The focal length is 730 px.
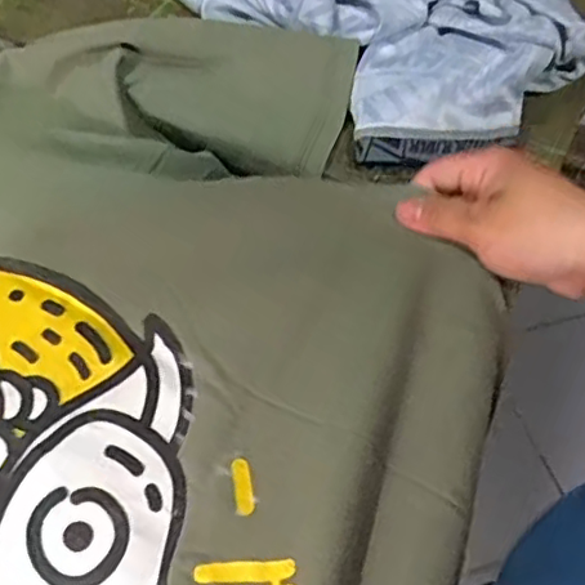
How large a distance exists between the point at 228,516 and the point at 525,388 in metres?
0.44

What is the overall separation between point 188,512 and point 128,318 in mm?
102

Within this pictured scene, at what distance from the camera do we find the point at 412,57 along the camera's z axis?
18.50 inches

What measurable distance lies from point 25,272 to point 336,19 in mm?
261

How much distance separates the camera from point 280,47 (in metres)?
0.47

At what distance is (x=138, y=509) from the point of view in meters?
0.32

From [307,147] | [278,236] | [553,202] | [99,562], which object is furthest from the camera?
[307,147]

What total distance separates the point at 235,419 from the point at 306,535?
63 millimetres

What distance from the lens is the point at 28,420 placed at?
0.34 m

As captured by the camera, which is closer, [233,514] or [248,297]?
[233,514]

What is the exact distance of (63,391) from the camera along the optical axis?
348mm

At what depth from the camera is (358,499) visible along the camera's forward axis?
1.042 ft

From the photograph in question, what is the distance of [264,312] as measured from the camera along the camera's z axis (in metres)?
0.37

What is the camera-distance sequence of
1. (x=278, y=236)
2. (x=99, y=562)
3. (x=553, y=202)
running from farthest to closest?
(x=278, y=236), (x=553, y=202), (x=99, y=562)

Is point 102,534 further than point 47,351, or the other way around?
point 47,351

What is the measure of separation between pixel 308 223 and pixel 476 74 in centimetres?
16.2

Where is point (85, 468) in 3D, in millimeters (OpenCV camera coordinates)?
(-95, 80, 328)

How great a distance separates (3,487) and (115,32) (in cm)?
31.9

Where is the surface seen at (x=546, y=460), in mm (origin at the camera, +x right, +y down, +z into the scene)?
(232, 155, 693)

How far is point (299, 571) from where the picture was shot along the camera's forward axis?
301 mm

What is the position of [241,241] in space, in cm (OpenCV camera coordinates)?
(-2.8, -2.8, 39.8)

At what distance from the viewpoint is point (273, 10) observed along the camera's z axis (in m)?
0.50

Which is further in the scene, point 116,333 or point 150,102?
point 150,102
